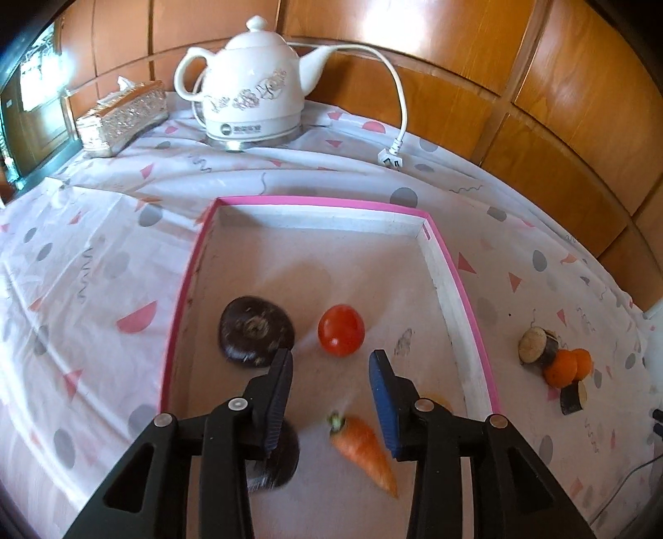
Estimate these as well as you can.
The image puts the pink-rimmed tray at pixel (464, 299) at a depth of 16 cm.
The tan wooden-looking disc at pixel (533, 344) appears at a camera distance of 17 cm.
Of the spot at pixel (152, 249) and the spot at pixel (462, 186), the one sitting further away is the spot at pixel (462, 186).
